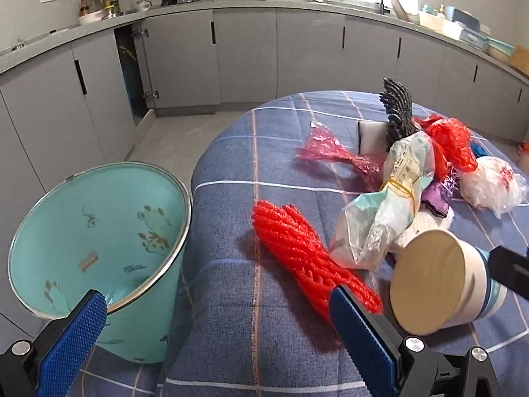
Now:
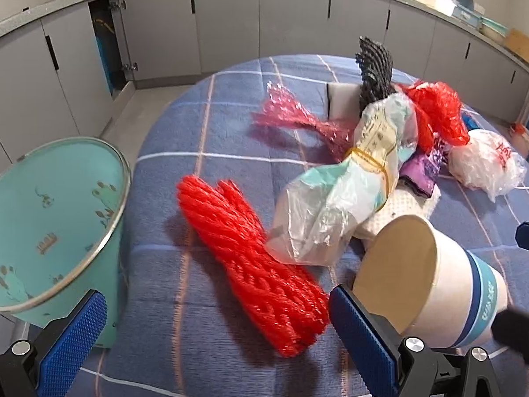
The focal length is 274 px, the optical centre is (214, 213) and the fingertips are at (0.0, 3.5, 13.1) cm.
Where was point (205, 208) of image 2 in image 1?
[279, 226]
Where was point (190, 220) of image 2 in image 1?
[263, 237]
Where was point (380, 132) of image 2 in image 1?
[407, 165]
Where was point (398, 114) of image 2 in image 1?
[420, 150]
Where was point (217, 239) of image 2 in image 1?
[290, 251]
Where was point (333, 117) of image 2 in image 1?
[363, 151]
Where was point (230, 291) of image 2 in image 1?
[299, 293]
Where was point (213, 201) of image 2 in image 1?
[285, 221]
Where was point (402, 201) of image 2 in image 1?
[423, 221]
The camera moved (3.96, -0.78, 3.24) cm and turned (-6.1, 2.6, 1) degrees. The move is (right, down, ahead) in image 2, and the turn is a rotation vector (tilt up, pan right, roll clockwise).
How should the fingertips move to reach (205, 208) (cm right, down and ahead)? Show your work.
Same point in image 1: (279, 226)
Lens distortion: small
Corrected for the turn = (279, 226) rotated by (6.1, -2.6, -1) degrees = (266, 196)
Parallax in x = 266 − 205 = 61 px
Pixels from centre = 266 − 214 = 52 px
Depth = (focal length × move right − pixels from centre × move ahead) ÷ parallax = (274 × 3.96 − 52 × 3.24) ÷ 61 = (1085.04 − 168.48) ÷ 61 = 916.56 ÷ 61 = 15.0 cm
Right of the camera = (x − centre x) × depth ÷ focal length = (205 − 214) × 15.0 ÷ 274 = -0.5 cm
Down from the camera = (y − centre y) × depth ÷ focal length = (208 − 213) × 15.0 ÷ 274 = -0.3 cm
From the fingertips = (right, down, depth) − fingertips = (-0.5, -0.3, 15.0) − (0.0, 3.5, 13.1) = (-0.5, -3.8, 1.9) cm
If I closed now, would that point be between the fingertips? no
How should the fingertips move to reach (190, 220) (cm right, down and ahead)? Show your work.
Same point in image 1: (263, 237)
Lens distortion: small
Corrected for the turn = (263, 237) rotated by (6.1, -2.6, -1) degrees = (250, 207)
Parallax in x = 250 − 190 = 60 px
Pixels from centre = 250 − 214 = 36 px
Depth = (focal length × move right − pixels from centre × move ahead) ÷ parallax = (274 × 3.96 − 36 × 3.24) ÷ 60 = (1085.04 − 116.64) ÷ 60 = 968.4 ÷ 60 = 16.1 cm
Right of the camera = (x − centre x) × depth ÷ focal length = (190 − 214) × 16.1 ÷ 274 = -1.4 cm
Down from the camera = (y − centre y) × depth ÷ focal length = (220 − 213) × 16.1 ÷ 274 = 0.4 cm
From the fingertips = (right, down, depth) − fingertips = (-1.4, 0.4, 16.1) − (0.0, 3.5, 13.1) = (-1.4, -3.1, 3.0) cm
If I closed now, would that point be between the fingertips? no
